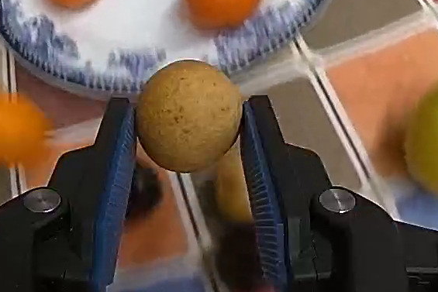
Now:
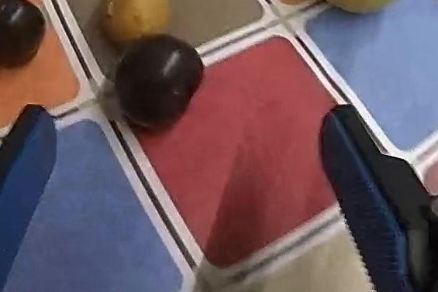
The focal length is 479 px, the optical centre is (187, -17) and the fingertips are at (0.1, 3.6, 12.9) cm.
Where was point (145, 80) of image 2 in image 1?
[247, 253]
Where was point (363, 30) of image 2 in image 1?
out of view
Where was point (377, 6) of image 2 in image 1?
out of view
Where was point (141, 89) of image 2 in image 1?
[243, 260]
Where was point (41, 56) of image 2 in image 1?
[157, 212]
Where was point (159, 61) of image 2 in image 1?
[262, 242]
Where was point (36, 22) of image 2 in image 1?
[155, 188]
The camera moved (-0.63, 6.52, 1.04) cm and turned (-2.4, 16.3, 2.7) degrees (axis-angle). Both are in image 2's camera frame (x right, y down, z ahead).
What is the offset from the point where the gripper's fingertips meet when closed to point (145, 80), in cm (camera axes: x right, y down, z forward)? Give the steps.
Match in image 1: (247, 253)
Lens distortion: too large to triangulate
Depth ~ 14.4 cm
Right of the camera = (x - centre x) * depth / focal length = (145 - 187) * 14.4 / 479 = -1.3 cm
Down from the camera = (y - centre y) * depth / focal length = (80 - (-17)) * 14.4 / 479 = 2.9 cm
Offset = (right, down, depth) - fingertips = (-1.3, 2.9, 14.4) - (0.1, 3.6, 12.9) = (-1.4, -0.7, 1.5) cm
Between the fingers? no
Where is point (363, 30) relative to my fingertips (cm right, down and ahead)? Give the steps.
Match in image 1: out of view, so can't triangulate
Depth ~ 18.4 cm
Right of the camera ~ 7.1 cm
Down from the camera ~ 1.9 cm
Offset = (right, down, depth) - fingertips = (7.1, 1.9, 18.4) - (0.1, 3.6, 12.9) = (7.0, -1.7, 5.5) cm
Between the fingers? no
